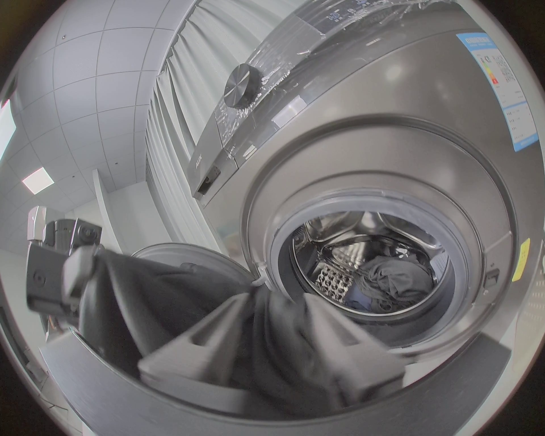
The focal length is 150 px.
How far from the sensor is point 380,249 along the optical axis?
0.43 m

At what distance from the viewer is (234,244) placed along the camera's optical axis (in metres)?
0.34

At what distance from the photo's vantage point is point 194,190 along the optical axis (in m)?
0.34

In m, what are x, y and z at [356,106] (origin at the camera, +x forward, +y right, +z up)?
(0.101, 0.074, 0.099)

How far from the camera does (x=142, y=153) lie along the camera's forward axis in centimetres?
249.8

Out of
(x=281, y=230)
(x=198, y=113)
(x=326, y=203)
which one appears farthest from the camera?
(x=198, y=113)

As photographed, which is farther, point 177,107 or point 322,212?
point 177,107

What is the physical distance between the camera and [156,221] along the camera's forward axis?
326.0cm

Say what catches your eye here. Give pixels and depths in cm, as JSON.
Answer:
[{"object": "drum", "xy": [368, 272], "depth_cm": 35.1}]

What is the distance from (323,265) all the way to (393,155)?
51.5 cm

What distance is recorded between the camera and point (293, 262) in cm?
33.4

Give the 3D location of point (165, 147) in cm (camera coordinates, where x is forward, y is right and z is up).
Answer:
(134.8, -122.2, 78.7)

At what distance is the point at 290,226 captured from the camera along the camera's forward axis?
21.2 cm

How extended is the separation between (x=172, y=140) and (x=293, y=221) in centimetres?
163.0

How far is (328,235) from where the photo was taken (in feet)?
1.73

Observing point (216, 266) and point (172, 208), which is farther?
point (172, 208)

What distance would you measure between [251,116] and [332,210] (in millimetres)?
153

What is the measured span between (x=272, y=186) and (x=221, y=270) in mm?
204
